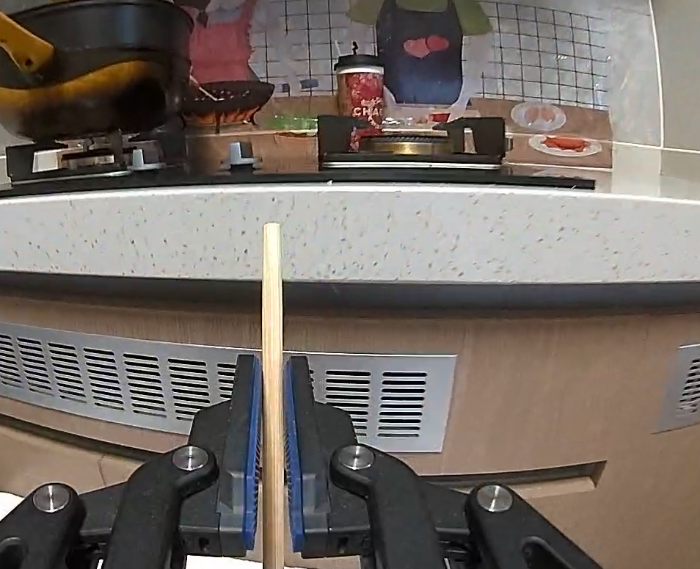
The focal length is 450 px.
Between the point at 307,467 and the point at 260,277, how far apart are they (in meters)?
0.181

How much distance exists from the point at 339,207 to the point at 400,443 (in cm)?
17.4

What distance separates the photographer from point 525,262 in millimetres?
244

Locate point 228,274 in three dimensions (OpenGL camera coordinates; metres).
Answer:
(-0.069, 0.006, -0.253)

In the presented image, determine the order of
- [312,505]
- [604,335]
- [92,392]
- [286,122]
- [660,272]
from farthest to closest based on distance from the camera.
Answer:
[286,122] → [92,392] → [604,335] → [660,272] → [312,505]

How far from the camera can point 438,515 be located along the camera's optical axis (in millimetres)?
74

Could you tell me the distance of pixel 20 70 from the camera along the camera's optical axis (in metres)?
0.369

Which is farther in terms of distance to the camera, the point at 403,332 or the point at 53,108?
the point at 53,108

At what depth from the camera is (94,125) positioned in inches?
17.84

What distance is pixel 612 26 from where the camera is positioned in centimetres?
68.9

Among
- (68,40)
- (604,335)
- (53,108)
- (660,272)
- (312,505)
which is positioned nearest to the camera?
(312,505)

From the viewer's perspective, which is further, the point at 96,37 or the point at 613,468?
the point at 96,37

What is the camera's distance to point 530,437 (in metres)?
0.306

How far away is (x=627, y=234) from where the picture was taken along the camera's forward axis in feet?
0.772

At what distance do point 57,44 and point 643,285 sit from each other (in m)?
0.592

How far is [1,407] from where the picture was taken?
0.328m

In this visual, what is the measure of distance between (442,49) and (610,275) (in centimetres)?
63.8

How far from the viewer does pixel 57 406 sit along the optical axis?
0.320 metres

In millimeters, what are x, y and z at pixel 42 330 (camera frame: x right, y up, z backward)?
(-241, -41, -298)

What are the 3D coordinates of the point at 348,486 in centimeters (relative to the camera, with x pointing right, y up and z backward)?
(0.1, -3.8, -7.9)

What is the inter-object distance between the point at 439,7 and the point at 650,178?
54.2 cm

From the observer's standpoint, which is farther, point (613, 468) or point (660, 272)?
point (613, 468)

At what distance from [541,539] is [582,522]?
372mm
